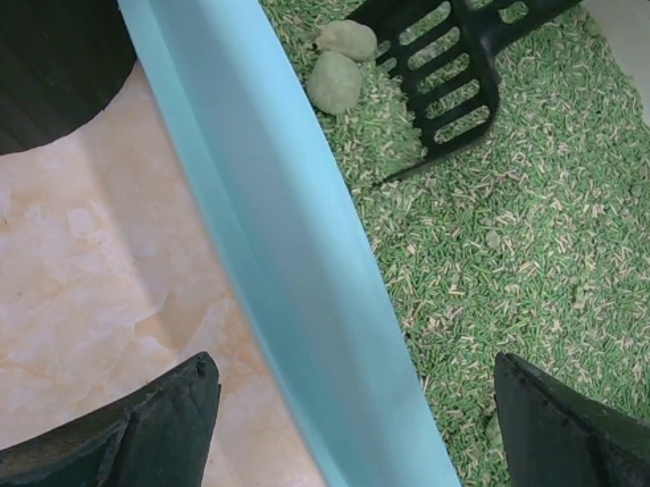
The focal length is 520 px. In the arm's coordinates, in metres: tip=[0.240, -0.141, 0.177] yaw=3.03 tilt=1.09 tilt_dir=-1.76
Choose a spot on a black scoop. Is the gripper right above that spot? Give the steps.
Black scoop: pixel (440, 76)
Spot straight below the gripper: (344, 375)
Gap right in the picture ≈ 0.060 m
Gap up in the picture ≈ 0.168 m
Picture right, in the arm's axes = (cos(yaw), sin(yaw)) = (cos(3.03), sin(3.03)) = (-0.994, 0.111)
Picture up, in the arm's axes = (-sin(yaw), cos(yaw)) = (-0.111, -0.994)
Move = gap right × picture right + gap up × picture up = 0.060 × (-0.994, 0.111) + 0.168 × (-0.111, -0.994) = (-0.078, -0.160) m
Goal = tip + move = (0.240, -0.141) + (-0.078, -0.160) = (0.162, -0.301) m
Length of the move = √((-0.078)² + (-0.160)²) = 0.178 m
Lined up (within 0.02 m)? 0.178 ≥ 0.02, so no
